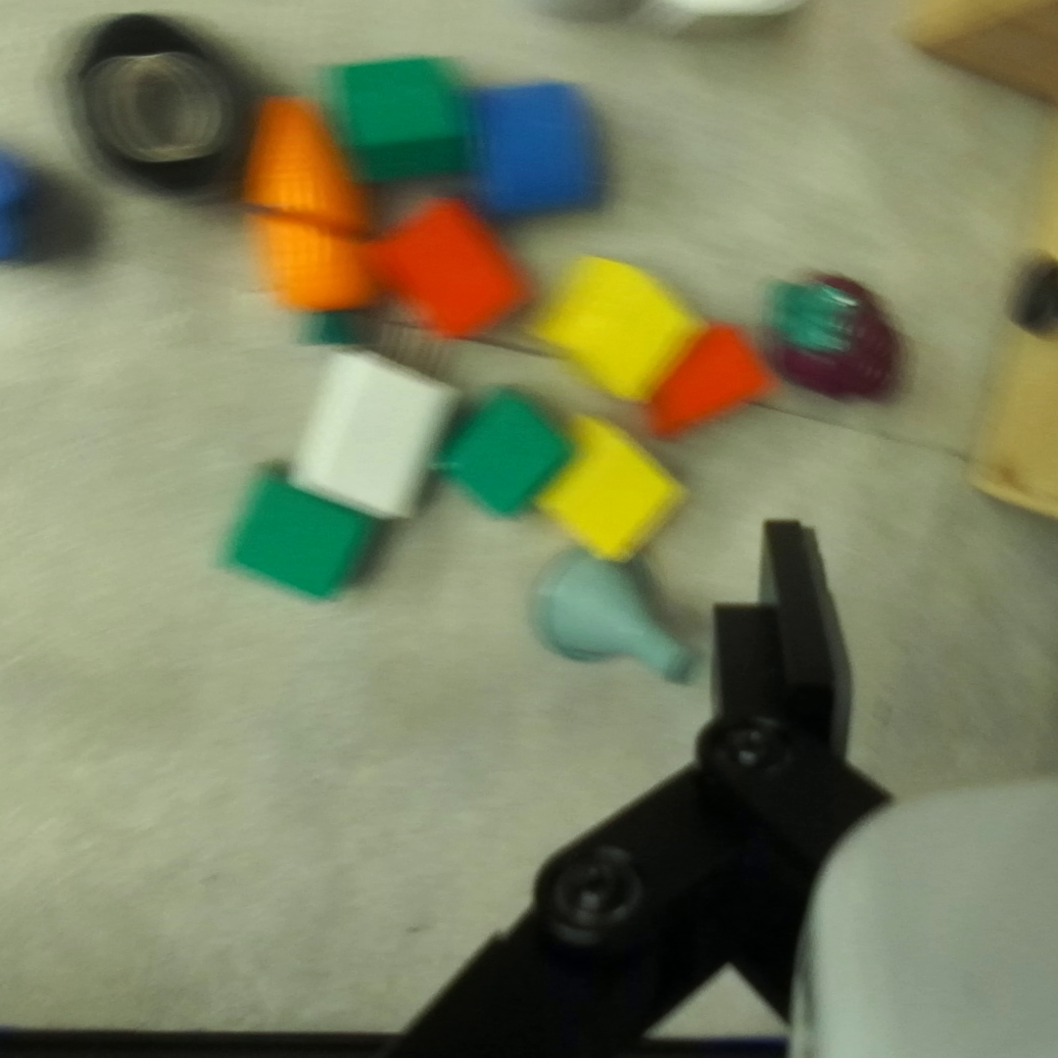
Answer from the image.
With x increasing to the right across the image, is the x-coordinate of the orange toy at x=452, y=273 greater than that of the yellow block at x=614, y=494? Answer: No.
The arm must reach the orange toy, starting from the yellow block at x=614, y=494; which direction across the image is that, right or left? Answer: Left.
